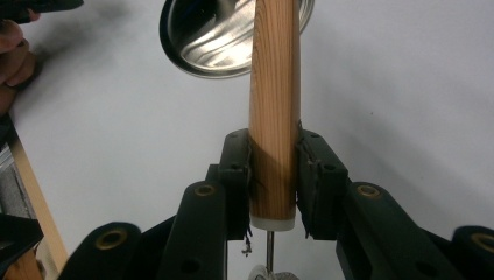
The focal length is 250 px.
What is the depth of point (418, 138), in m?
0.160
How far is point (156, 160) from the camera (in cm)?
21.0
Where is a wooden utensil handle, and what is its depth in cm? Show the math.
Position in the image: (275, 88)
Edges: (249, 110), (300, 110)
Size in the image = 300 - 249 = 51 px
True size ≈ 2.0 cm
Depth = focal length × true size / size in the image = 250 × 2.0 / 51 = 9.8 cm
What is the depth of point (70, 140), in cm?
24.2
